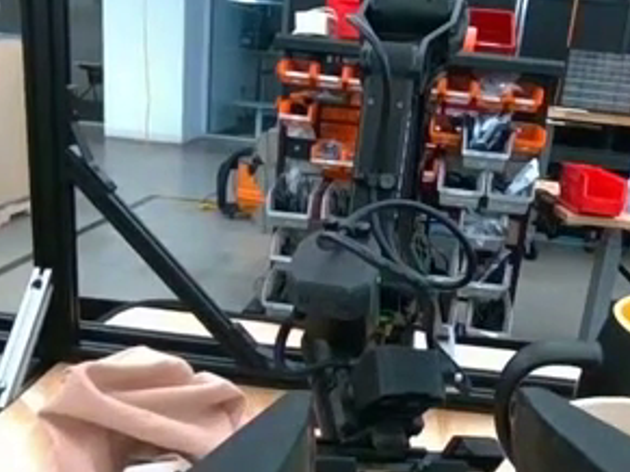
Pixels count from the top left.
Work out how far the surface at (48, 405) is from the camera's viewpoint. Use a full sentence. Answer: The camera depth at the surface at (48, 405) is 51.6 cm.
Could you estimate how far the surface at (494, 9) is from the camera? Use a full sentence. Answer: The range from the camera to the surface at (494, 9) is 433.2 cm.
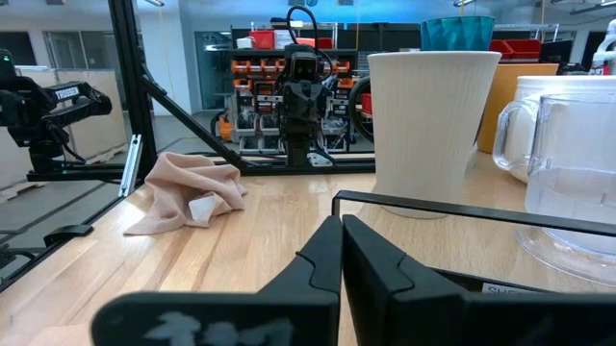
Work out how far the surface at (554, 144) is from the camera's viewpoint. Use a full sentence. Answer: The camera depth at the surface at (554, 144) is 16.8 cm.
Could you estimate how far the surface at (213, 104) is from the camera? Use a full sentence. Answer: The range from the camera to the surface at (213, 104) is 531.7 cm.
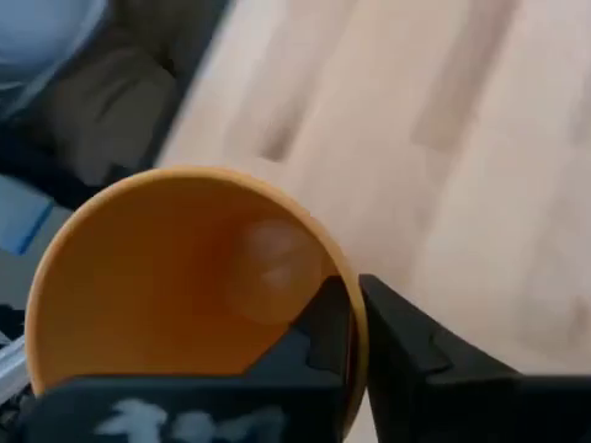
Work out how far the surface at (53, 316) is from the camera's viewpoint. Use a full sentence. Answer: The camera depth at the surface at (53, 316) is 10.4 cm.
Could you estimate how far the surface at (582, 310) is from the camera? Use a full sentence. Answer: The range from the camera to the surface at (582, 310) is 16.3 cm.
